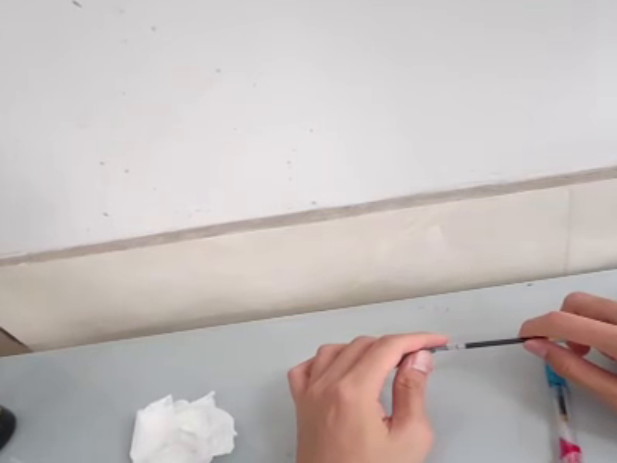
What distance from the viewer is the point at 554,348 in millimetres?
296

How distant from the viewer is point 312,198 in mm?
435

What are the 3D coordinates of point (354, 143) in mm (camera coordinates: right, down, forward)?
(38, -92, 394)

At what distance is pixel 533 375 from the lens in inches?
13.36

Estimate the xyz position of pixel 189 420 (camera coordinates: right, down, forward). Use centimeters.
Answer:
(-8.7, 18.9, 37.6)

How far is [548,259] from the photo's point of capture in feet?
1.459

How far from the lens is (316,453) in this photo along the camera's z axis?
0.884ft

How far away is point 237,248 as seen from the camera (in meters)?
0.469

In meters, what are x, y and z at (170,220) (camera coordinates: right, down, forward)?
(-0.120, -0.013, 0.464)

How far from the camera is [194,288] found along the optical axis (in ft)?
1.697

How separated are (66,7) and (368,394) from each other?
1.229 feet

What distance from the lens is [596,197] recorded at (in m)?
0.396

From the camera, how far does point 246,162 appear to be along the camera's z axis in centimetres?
41.7
